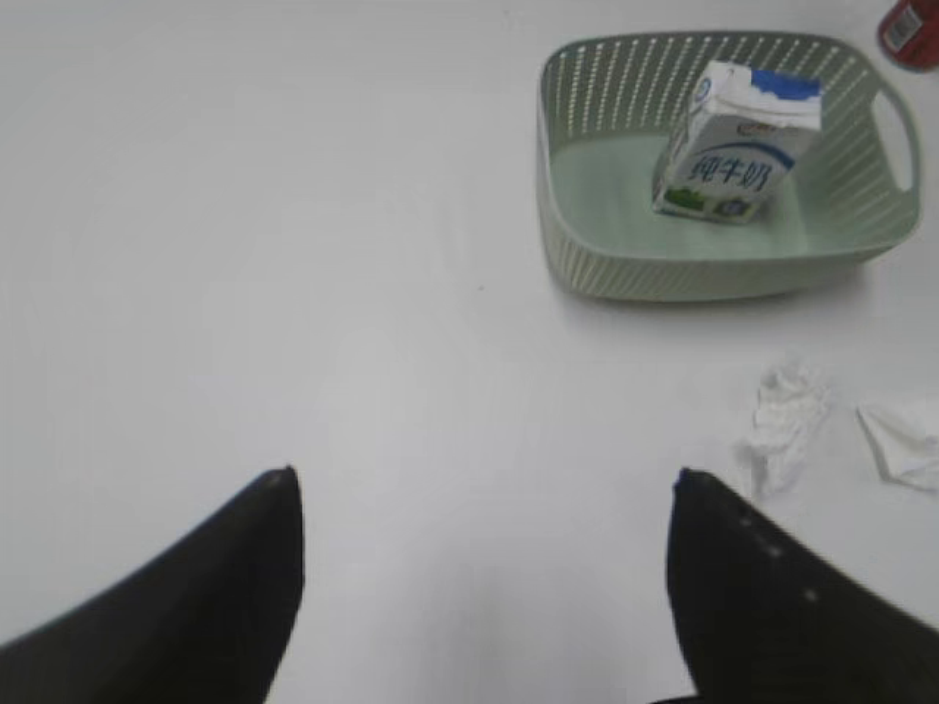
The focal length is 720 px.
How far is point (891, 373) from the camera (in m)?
0.46
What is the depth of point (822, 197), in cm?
48.8
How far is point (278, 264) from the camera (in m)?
0.48
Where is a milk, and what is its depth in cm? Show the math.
Position in the image: (731, 144)
Opposite edges: (676, 132), (800, 159)
Apparent size = √((800 - 676)² + (159 - 132)²) = 127 px
Actual size ≈ 7.2 cm
Depth = focal length · actual size / apparent size = 720 · 7.2 / 127 = 40.8 cm
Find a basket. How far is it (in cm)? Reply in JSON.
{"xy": [703, 272], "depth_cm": 40.4}
